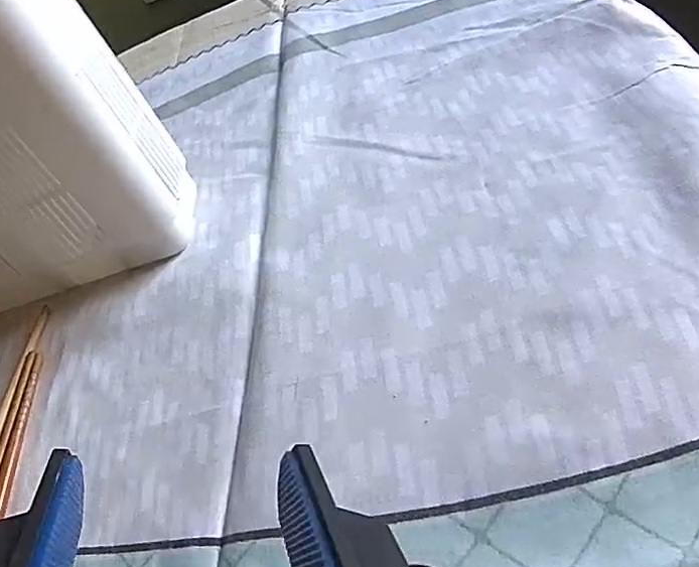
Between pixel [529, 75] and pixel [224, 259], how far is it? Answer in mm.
170 mm
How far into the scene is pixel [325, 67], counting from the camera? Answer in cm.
34.2 cm
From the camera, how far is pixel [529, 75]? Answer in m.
0.280 m
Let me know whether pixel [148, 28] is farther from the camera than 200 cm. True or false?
false
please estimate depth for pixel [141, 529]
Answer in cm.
19.2 cm
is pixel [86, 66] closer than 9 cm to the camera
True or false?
false
